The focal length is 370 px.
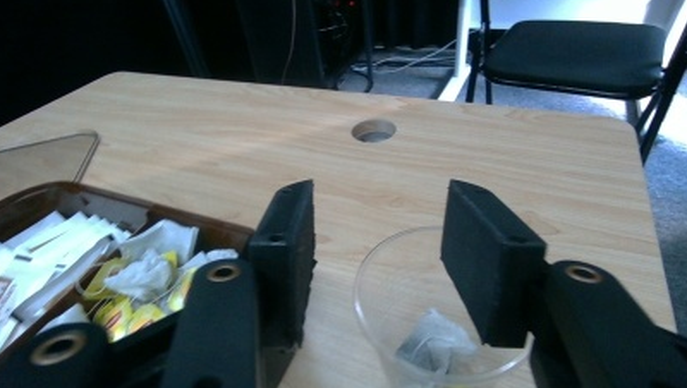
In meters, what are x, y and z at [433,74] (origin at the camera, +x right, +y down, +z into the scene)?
(0.464, -0.614, 1.917)

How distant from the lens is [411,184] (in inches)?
13.34

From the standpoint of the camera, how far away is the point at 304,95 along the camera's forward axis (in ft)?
1.677

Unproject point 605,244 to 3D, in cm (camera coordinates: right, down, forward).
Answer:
(18.6, 3.6, 26.3)

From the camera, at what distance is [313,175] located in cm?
36.6

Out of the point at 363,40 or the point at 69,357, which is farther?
the point at 363,40

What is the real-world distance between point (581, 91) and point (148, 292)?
0.932 m

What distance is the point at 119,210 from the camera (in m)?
0.282

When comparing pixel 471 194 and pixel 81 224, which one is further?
pixel 81 224

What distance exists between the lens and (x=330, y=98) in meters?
0.492

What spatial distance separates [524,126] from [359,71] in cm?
172.2

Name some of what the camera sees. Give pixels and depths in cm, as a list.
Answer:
- tea bag (430, 345): 18.6 cm

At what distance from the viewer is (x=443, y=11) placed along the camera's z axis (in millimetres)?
1950

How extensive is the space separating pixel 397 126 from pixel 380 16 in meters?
1.912

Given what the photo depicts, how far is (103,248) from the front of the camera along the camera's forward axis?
248 millimetres

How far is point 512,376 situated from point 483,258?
16.2cm

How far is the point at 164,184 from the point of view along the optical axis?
387 mm
